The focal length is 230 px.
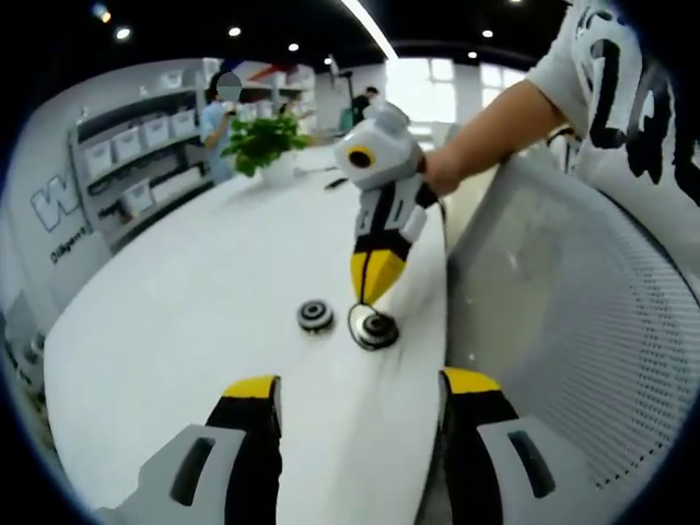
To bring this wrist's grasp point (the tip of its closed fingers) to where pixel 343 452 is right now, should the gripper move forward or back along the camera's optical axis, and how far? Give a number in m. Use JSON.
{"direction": "forward", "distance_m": 0.033}

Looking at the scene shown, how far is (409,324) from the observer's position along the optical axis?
257mm

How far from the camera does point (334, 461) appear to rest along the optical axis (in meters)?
0.14

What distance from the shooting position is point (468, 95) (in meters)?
3.20

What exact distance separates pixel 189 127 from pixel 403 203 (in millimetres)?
2522

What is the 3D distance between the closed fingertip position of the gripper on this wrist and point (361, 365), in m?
0.11

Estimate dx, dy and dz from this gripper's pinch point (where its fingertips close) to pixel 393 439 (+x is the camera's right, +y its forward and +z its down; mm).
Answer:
(27, 39, 84)

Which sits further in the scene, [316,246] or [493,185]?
[316,246]

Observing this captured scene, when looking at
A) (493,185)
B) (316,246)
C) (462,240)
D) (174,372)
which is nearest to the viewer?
(174,372)

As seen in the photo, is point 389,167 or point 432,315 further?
point 432,315

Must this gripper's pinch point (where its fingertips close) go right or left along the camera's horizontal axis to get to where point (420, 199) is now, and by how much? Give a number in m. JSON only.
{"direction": "right", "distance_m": 0.056}

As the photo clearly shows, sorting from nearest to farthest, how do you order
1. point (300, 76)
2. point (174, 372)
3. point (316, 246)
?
1. point (174, 372)
2. point (316, 246)
3. point (300, 76)

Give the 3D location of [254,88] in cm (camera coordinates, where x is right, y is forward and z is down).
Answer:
(-135.3, 217.2, -239.1)

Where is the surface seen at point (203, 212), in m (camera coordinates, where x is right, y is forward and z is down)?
(-0.579, 0.730, -0.211)

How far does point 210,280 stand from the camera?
364 millimetres

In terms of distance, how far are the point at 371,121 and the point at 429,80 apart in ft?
16.20

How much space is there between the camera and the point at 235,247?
1.483ft

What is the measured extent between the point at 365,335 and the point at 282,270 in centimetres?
19.7

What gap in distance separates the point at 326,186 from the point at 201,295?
0.50 meters

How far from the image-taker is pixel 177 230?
63.4 centimetres

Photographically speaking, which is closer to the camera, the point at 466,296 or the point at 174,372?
the point at 174,372

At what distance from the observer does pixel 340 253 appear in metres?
0.39

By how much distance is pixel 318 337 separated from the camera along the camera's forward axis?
9.96 inches

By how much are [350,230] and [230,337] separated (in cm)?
29.5

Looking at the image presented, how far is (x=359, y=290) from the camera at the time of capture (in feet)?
0.68

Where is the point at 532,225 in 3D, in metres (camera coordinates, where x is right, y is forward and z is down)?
(0.194, 0.201, -0.047)

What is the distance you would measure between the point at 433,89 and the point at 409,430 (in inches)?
200.55
